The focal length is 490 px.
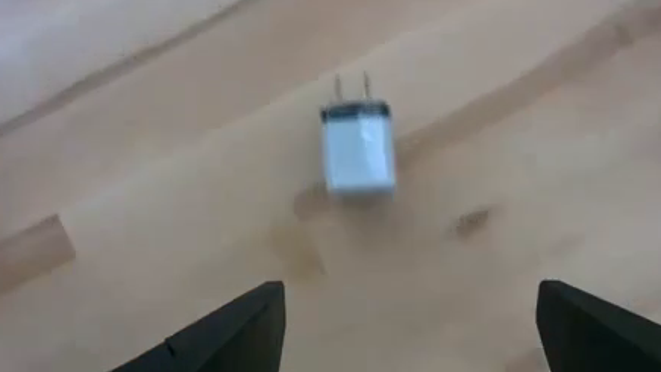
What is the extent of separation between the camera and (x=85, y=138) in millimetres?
226

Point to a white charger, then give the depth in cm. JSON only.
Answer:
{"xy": [360, 151], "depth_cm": 18.9}

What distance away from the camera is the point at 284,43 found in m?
0.224

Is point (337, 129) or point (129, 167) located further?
point (129, 167)

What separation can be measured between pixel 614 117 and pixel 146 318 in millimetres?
223

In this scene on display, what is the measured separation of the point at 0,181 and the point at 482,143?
21.3 centimetres

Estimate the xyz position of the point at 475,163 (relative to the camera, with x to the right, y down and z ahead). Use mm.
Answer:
(64, -10, 213)

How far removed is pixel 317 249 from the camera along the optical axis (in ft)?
0.696

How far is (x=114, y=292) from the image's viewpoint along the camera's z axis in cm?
21.5

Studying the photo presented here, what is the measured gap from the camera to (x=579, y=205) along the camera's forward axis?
206 mm

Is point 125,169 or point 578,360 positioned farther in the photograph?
point 125,169

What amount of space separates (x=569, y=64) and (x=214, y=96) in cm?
15.8

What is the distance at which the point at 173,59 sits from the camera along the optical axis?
22.7 centimetres

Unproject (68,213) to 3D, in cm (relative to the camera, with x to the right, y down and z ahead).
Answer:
(-11.3, 1.2, 22.2)

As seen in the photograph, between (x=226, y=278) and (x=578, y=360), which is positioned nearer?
(x=578, y=360)

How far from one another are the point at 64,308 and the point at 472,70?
20.5 centimetres

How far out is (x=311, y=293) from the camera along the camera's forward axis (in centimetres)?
20.9

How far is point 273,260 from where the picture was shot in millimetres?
212
